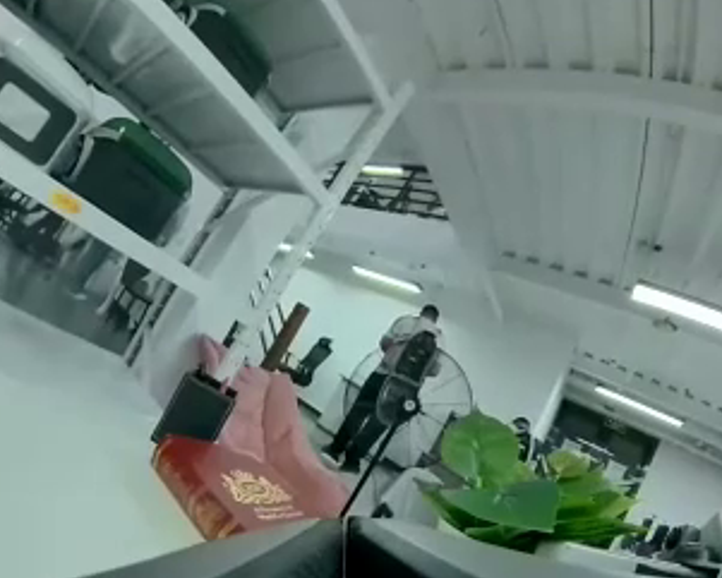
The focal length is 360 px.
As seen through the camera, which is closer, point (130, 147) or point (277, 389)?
point (130, 147)

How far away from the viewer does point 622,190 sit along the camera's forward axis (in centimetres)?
220.8

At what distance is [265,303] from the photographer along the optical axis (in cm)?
104.2

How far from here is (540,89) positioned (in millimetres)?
1751

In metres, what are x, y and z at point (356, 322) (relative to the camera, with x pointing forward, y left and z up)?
(5.414, 0.070, -0.499)

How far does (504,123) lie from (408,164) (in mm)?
3022

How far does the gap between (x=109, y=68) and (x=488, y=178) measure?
8.862ft

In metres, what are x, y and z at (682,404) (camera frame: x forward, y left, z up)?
(3.781, -4.301, -1.384)

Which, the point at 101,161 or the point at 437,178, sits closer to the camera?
the point at 101,161

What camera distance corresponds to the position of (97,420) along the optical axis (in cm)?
42.1

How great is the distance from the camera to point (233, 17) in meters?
0.852

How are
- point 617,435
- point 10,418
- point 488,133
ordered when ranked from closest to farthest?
point 10,418 → point 488,133 → point 617,435

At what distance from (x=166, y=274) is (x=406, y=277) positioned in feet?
15.111

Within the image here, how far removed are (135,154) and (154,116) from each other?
0.486m

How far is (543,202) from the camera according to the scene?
2.795 metres

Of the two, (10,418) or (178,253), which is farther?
(178,253)

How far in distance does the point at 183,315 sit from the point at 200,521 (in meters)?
1.160

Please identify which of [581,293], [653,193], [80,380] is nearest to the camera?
[80,380]

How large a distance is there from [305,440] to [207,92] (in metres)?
1.507

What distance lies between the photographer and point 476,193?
306.1 cm

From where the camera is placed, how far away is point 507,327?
14.683 feet

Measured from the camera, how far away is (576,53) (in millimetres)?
1637

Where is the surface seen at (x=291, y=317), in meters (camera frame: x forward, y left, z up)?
(4.588, 0.892, -0.360)
